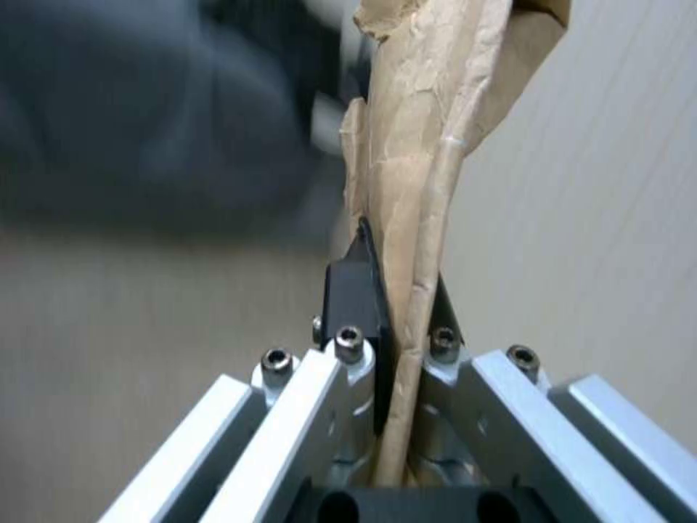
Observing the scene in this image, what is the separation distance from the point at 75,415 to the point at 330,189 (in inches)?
23.65

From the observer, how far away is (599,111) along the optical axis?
1.881 feet

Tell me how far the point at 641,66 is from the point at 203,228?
75.2 centimetres

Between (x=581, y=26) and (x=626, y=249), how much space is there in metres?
0.290

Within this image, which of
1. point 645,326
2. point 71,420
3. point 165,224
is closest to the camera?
point 71,420

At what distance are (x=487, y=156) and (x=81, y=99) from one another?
67.2 cm

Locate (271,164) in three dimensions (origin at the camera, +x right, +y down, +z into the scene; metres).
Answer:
(-0.156, -0.148, 0.716)

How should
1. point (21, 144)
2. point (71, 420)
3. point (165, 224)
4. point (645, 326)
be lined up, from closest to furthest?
point (71, 420), point (21, 144), point (645, 326), point (165, 224)

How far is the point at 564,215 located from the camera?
60.5 centimetres

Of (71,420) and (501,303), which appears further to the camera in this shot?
(501,303)

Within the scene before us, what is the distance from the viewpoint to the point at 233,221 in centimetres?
71.3

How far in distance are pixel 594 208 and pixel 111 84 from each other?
745 mm

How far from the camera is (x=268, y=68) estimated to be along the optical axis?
685 mm

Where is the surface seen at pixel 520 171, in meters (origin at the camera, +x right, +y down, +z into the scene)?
(0.316, -0.128, 0.658)

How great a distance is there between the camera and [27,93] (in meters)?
0.443

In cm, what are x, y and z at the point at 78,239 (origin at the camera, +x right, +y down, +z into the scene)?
(-44.3, -2.9, 57.7)

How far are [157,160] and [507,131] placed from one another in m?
0.621

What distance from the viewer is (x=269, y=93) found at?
681 millimetres

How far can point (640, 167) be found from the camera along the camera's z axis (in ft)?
1.757

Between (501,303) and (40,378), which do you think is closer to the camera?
(40,378)

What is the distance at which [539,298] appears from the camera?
629mm

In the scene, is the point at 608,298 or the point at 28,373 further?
the point at 608,298

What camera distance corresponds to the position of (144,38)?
514 mm
